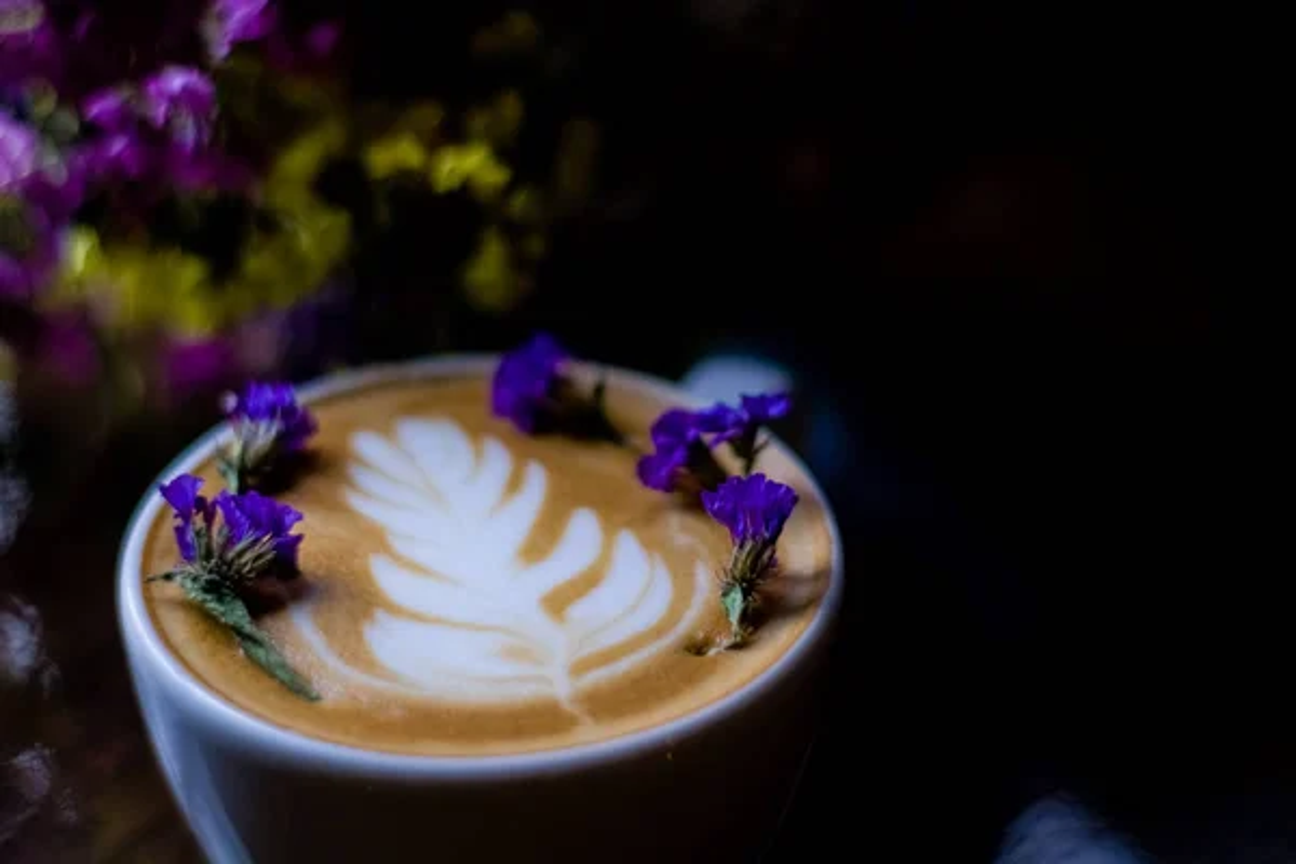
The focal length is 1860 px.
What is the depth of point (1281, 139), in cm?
33.9
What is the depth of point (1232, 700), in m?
0.297
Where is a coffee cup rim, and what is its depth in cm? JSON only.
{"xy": [441, 767], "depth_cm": 23.5}
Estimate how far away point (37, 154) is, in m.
0.340
